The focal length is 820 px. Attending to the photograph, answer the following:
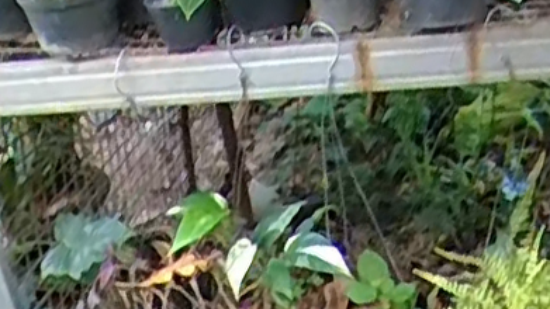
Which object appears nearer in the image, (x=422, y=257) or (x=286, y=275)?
(x=286, y=275)

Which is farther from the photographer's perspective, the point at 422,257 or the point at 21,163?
the point at 422,257

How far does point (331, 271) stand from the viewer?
4.095 ft

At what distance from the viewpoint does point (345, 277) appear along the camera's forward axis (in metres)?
1.264

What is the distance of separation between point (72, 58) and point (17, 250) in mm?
973

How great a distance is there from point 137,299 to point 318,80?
1.444 feet

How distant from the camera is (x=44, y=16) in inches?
46.01

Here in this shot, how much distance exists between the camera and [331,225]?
2.675 m

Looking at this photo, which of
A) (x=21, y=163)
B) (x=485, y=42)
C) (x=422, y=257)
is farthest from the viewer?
(x=422, y=257)

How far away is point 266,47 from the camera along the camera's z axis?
1.139 meters

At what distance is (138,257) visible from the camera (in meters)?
1.341

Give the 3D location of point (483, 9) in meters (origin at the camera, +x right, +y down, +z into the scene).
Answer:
(0.270, -0.189, 1.049)

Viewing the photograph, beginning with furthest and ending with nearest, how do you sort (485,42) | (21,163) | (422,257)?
(422,257) → (21,163) → (485,42)

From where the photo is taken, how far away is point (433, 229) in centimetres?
272.9

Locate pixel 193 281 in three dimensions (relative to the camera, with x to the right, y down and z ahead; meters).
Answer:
(-0.124, 0.195, 1.282)

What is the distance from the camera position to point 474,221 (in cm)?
279.5

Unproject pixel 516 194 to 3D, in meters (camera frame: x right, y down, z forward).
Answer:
(0.754, 0.126, 2.534)

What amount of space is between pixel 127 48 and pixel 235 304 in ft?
1.395

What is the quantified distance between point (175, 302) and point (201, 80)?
351 millimetres

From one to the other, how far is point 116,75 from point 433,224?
71.24 inches

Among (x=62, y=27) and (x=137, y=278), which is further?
(x=137, y=278)

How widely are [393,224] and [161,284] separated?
5.487 ft

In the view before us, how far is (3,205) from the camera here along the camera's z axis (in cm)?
214.1
